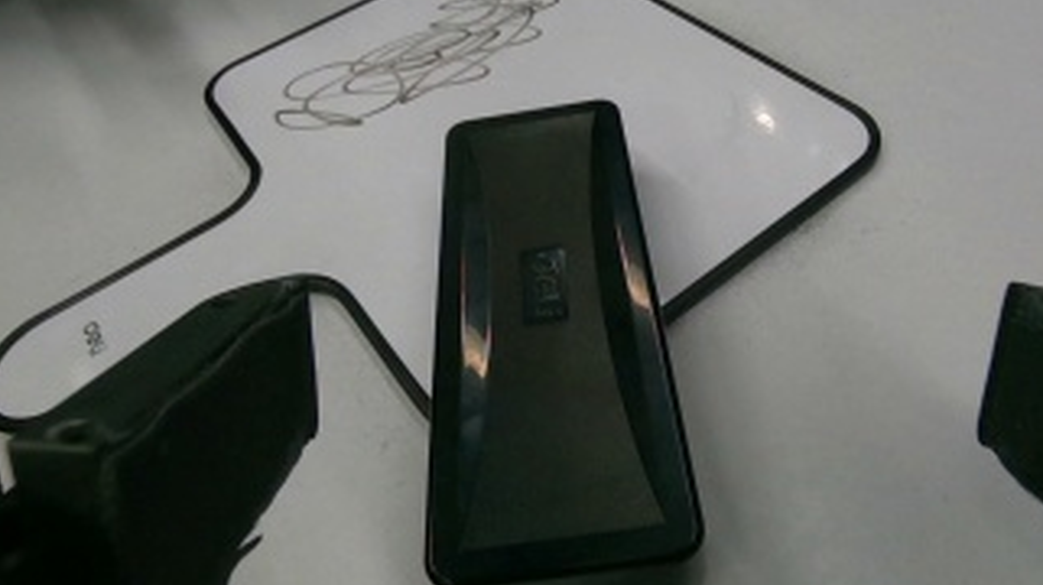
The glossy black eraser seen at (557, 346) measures 1.9 inches across.
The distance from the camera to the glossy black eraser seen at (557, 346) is 5.8 inches.
